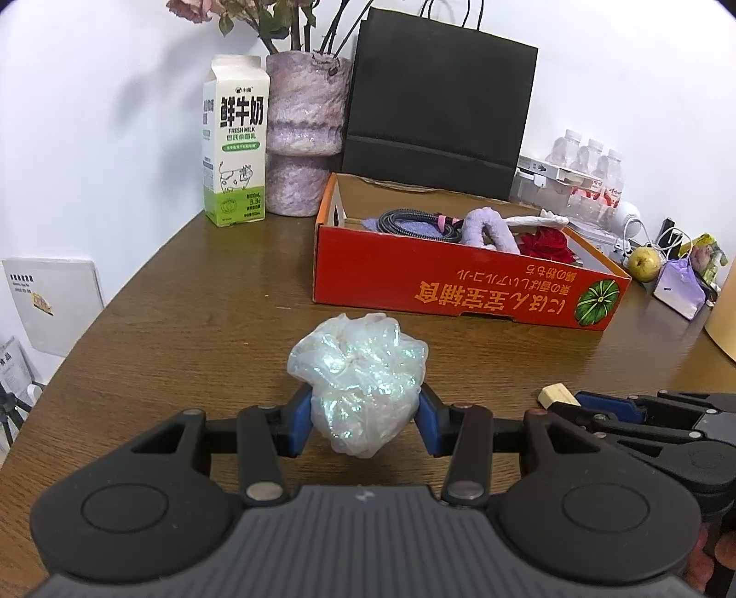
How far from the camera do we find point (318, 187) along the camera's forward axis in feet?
1.530

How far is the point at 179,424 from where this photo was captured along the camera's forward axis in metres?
0.084

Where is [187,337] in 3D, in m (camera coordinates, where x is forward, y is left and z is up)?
(0.232, 0.133, -0.023)

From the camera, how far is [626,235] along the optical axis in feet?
1.873

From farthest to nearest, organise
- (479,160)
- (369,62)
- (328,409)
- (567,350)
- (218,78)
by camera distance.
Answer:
(479,160) > (369,62) > (218,78) > (567,350) > (328,409)

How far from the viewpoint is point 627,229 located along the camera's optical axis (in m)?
0.558

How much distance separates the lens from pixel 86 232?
55.5cm

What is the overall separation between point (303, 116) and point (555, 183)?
14.96 inches

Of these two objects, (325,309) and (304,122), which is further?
(304,122)

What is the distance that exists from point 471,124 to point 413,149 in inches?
3.64

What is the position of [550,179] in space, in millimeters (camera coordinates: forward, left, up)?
(443, -280, 193)

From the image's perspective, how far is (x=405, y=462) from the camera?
0.173 metres

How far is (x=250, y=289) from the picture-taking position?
30.0 centimetres

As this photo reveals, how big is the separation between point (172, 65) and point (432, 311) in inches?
23.27

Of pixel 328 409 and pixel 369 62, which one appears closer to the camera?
pixel 328 409

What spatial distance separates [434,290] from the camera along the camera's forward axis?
11.18 inches

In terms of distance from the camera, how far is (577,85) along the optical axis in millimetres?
462

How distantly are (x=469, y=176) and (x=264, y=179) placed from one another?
287mm

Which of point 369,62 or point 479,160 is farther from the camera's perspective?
point 479,160

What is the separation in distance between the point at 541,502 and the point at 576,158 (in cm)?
68.4

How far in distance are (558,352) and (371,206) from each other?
310 millimetres

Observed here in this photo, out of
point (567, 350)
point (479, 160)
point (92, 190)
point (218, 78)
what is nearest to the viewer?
point (567, 350)

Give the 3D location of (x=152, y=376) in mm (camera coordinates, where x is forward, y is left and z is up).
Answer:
(193, 142, -46)
